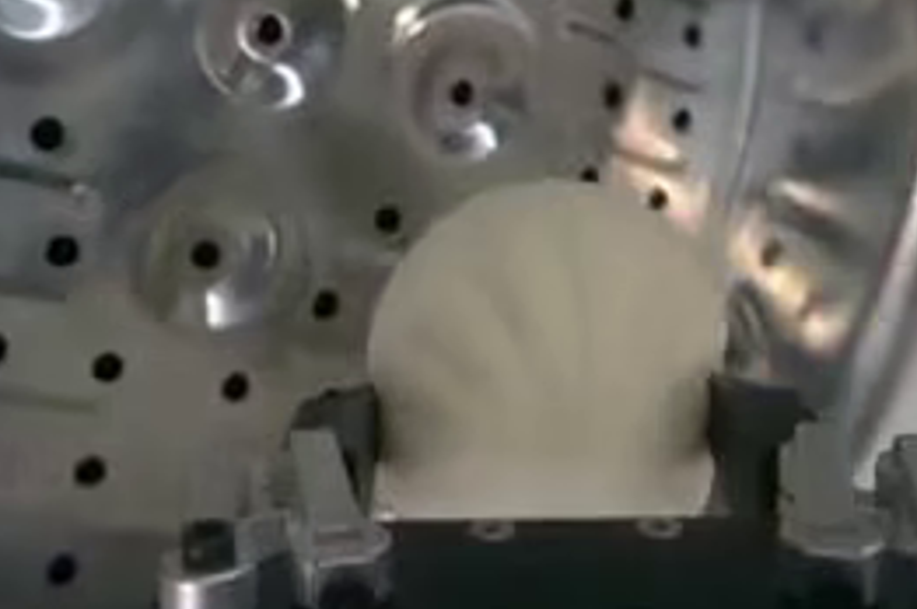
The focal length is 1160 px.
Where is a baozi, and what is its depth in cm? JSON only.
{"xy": [540, 348], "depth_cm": 23.1}
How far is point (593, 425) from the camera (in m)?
0.23
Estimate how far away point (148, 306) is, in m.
0.25
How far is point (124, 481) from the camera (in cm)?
25.0
